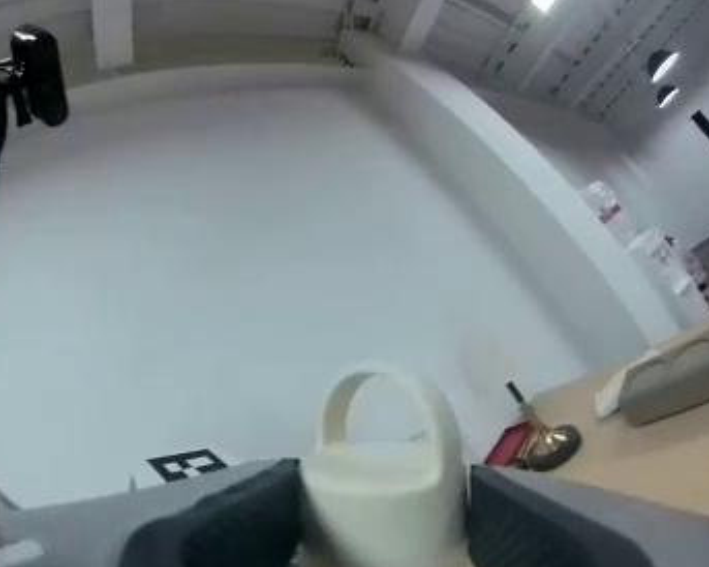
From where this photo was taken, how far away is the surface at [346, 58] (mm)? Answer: 1725 mm
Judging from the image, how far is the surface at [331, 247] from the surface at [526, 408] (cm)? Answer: 71.1 cm
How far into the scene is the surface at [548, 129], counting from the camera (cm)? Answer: 285.3 cm
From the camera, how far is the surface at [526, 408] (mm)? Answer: 563 mm
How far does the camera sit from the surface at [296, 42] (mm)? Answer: 1574 mm
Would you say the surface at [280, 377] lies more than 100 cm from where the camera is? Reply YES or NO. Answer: NO
